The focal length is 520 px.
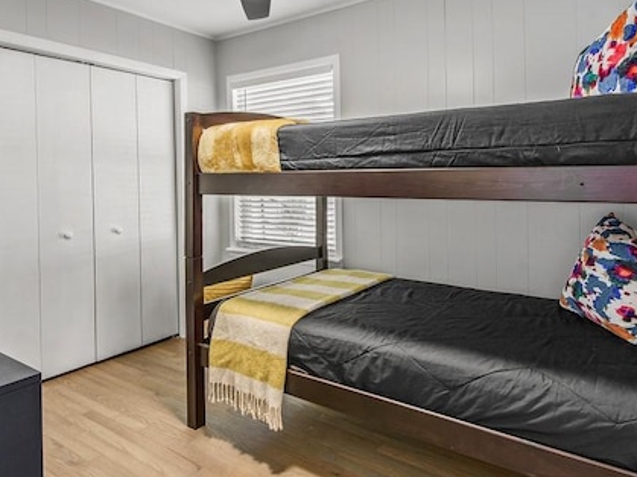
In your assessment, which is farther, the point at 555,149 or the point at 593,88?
the point at 593,88

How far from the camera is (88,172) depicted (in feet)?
10.8

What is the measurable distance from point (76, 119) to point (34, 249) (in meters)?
0.83

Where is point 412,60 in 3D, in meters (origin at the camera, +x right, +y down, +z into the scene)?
(0.55, -1.04, 3.04)

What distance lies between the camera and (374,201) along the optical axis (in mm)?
3240

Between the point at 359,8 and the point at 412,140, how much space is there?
1867 mm

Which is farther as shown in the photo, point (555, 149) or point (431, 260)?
point (431, 260)

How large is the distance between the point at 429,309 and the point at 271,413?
33.1 inches

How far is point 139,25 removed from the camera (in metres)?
3.48

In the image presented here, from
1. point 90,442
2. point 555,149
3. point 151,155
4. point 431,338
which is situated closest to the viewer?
point 555,149

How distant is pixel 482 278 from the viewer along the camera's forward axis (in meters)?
2.85

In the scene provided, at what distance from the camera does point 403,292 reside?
267 centimetres

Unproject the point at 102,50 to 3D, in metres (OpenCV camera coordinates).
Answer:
(-1.34, -1.16, 3.30)

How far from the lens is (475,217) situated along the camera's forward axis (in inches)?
112

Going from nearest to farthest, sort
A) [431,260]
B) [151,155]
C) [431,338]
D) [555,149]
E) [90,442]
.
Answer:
1. [555,149]
2. [431,338]
3. [90,442]
4. [431,260]
5. [151,155]

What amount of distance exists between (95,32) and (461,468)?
10.4 ft

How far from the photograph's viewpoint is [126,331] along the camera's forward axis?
3567mm

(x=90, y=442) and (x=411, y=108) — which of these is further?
(x=411, y=108)

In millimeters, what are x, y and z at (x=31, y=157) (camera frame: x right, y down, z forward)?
(-1639, -462, 3022)

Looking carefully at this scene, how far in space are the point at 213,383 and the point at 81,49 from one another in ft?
7.15

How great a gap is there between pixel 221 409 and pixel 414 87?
2.11 m

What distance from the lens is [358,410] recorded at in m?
1.92

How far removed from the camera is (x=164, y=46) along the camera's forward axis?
3654 mm
